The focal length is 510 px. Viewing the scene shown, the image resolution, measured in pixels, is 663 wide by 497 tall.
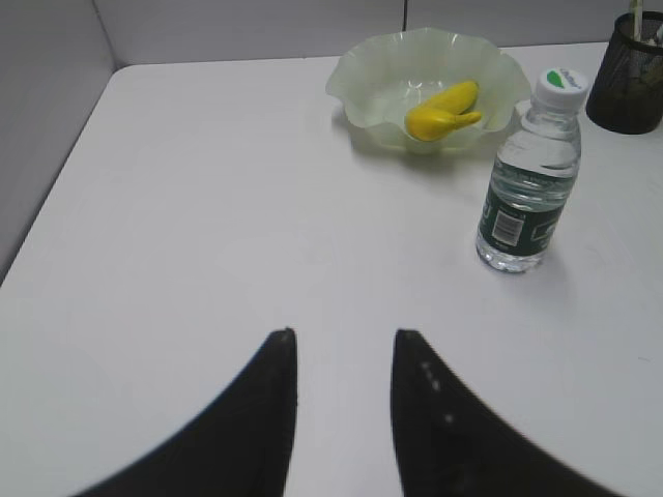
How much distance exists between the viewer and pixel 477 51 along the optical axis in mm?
606

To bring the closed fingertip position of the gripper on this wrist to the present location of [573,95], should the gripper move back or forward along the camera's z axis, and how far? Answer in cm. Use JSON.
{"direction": "forward", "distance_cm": 20.7}

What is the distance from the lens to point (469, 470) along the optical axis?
0.217 ft

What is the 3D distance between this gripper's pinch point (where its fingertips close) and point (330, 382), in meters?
0.272

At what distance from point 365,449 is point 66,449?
0.206 m

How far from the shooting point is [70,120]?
0.590 meters

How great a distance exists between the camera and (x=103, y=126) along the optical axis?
61.7cm

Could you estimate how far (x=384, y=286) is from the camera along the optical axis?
1.437ft

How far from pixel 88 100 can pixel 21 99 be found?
13.6 cm

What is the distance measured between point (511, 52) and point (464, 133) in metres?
0.257

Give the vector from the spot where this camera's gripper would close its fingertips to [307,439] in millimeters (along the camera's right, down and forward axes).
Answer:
(-20, 110, 233)

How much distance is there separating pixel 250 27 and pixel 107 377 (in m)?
0.478

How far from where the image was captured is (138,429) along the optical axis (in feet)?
1.189

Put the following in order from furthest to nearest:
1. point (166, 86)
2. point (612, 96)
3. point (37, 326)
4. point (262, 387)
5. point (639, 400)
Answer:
point (166, 86) > point (612, 96) > point (37, 326) > point (639, 400) > point (262, 387)

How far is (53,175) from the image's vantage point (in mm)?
551

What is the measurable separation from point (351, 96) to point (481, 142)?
15.5 centimetres

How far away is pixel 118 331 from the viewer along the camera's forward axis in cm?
41.8

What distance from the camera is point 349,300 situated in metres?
0.429

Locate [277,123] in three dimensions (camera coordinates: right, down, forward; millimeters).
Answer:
(-66, -126, 607)

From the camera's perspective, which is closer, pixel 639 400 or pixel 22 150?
pixel 639 400

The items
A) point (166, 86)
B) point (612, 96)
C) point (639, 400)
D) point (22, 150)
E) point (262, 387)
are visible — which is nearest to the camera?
point (262, 387)

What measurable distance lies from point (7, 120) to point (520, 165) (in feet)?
1.496

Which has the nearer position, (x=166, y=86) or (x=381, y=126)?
(x=381, y=126)

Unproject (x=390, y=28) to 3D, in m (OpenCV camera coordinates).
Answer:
(0.077, -0.267, 0.680)

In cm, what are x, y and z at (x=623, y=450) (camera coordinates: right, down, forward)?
(19.2, 14.7, 34.0)

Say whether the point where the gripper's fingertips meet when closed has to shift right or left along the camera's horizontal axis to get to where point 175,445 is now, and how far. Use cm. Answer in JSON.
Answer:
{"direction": "left", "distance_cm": 2.5}
